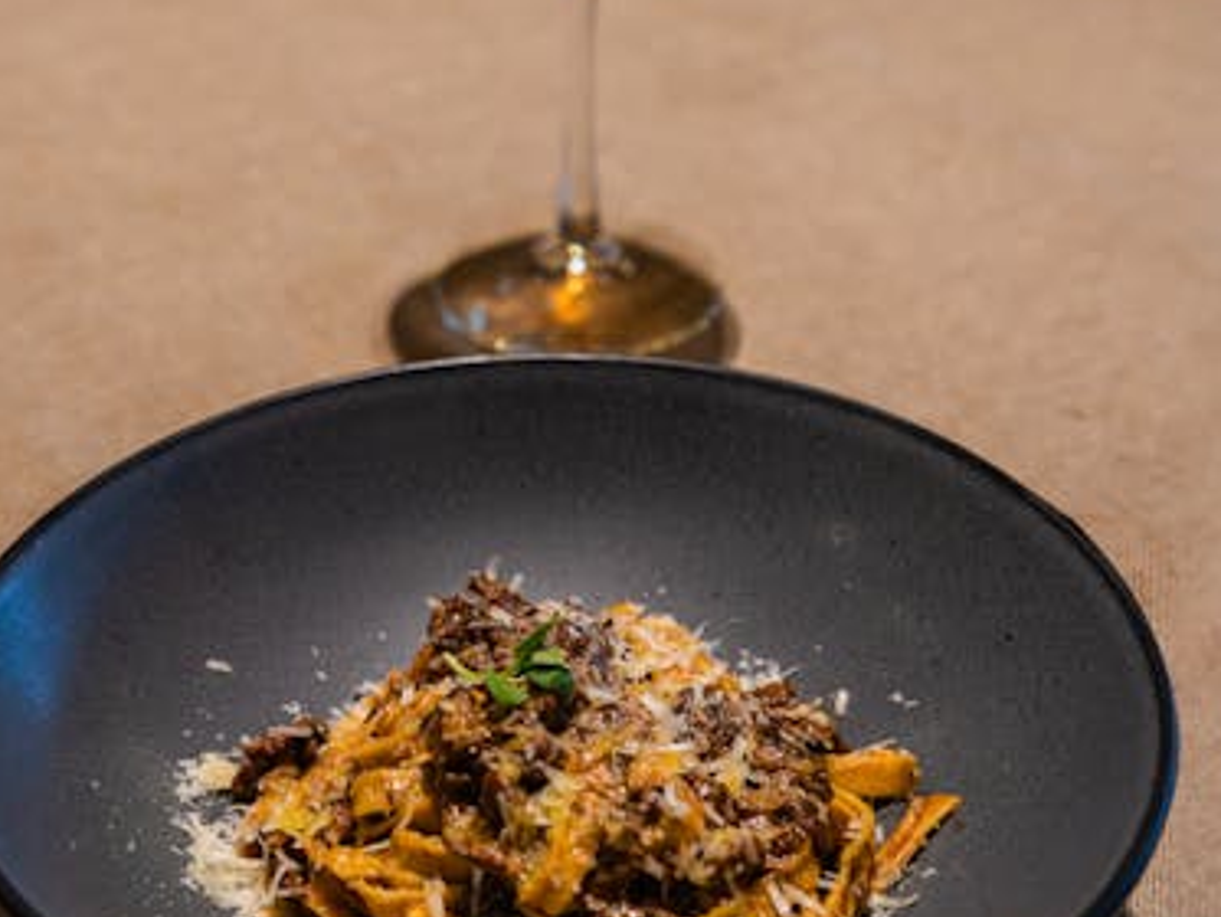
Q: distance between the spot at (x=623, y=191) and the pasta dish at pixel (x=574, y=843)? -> 13.8 inches.
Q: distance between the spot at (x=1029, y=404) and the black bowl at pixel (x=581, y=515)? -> 5.5 inches.
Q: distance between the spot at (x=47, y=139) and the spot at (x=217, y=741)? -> 12.4 inches.
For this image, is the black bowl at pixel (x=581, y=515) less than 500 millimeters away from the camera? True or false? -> False.
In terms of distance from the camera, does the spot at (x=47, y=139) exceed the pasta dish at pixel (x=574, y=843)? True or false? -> True.
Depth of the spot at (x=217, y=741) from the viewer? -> 30.3 inches.
